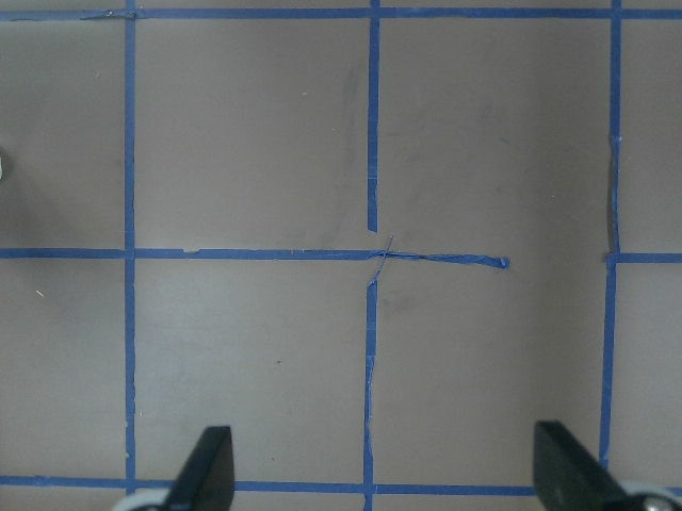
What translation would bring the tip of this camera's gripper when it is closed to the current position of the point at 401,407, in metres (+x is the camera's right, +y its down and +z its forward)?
(0.047, 0.094, 0.341)

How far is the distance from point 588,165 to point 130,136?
0.455m

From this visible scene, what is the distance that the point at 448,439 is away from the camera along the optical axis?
19.77 inches

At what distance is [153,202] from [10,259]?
0.522 feet

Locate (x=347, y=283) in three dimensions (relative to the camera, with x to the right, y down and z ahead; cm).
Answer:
(0.6, 2.7, 49.7)

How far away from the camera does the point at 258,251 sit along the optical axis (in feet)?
1.629

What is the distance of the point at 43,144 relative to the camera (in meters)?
0.495

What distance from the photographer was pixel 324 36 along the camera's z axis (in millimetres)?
486

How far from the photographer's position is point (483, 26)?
0.483m

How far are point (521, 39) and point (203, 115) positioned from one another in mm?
322

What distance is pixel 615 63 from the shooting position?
48.3cm

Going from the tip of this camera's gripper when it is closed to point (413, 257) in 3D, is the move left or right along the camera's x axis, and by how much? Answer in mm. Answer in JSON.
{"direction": "right", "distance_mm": 59}

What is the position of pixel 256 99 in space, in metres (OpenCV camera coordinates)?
(-0.085, -0.156, 0.490)

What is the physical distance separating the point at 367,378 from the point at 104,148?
1.148ft

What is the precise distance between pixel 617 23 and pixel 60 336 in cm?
63.7

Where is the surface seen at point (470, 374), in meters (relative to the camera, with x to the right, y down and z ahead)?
(0.129, 0.118, 0.499)

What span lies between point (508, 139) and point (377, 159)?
130mm

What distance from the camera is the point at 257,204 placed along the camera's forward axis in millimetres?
494

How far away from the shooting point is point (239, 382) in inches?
19.79

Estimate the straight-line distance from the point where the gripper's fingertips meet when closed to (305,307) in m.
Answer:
0.342

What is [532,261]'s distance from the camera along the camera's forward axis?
49.3 cm

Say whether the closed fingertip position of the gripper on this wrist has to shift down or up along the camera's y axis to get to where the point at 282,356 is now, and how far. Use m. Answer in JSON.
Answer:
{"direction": "down", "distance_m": 0.042}
